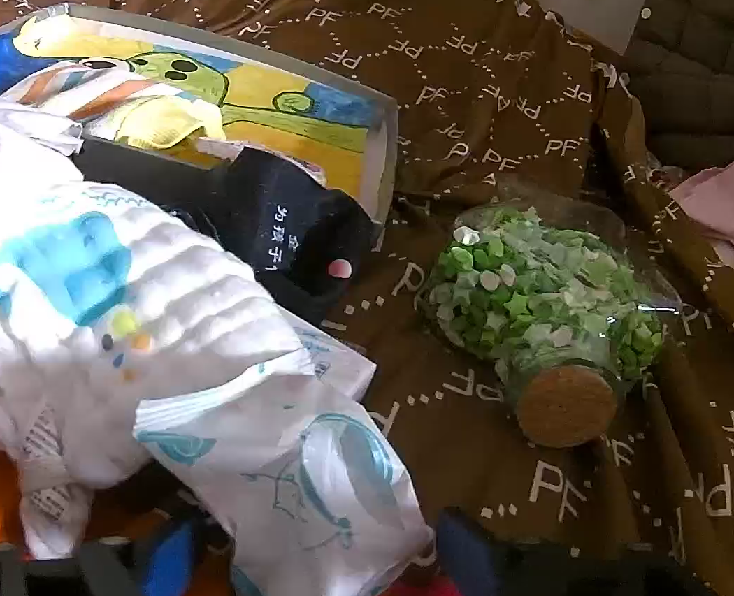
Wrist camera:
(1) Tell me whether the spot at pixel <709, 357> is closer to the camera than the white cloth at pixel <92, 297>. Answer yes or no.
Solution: no
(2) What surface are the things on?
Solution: Brown fabric printed with "PF"
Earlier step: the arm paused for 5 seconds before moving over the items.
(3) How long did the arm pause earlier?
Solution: The arm paused for 5 seconds.
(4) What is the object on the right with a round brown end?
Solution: It is a clear corked jar filled with small green and white pieces, some star-shaped.
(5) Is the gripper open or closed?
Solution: Open
